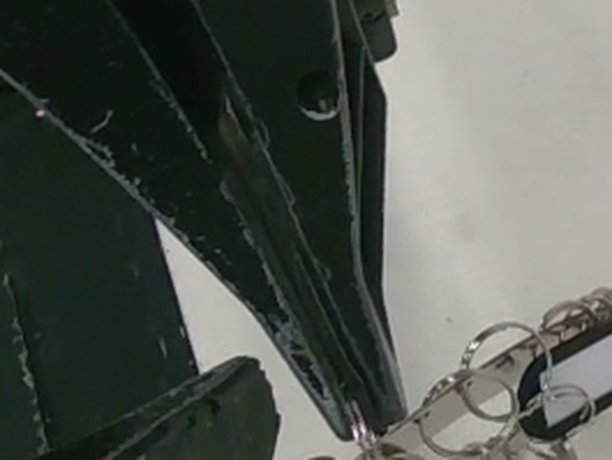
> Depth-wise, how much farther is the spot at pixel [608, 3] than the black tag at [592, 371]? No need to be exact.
By about 8 in.
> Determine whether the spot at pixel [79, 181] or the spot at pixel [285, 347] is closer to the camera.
The spot at pixel [285, 347], by the look of it.
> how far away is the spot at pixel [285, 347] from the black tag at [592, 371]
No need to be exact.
Around 3 in.
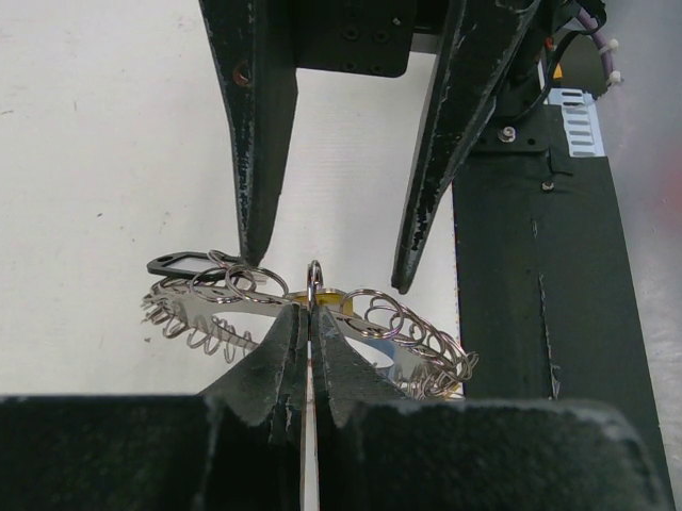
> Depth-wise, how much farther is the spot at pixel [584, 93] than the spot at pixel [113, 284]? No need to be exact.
By about 3 in.
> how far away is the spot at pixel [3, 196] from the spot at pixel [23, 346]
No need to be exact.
Around 5 in.
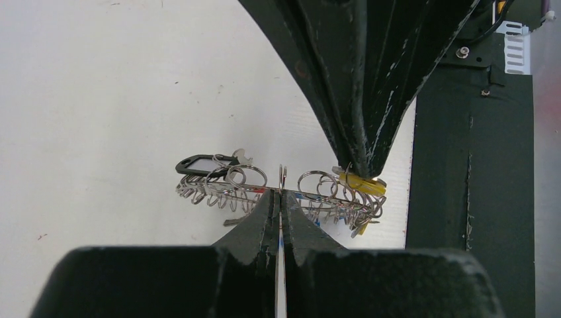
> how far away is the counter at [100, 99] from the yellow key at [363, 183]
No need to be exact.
Around 14 in.
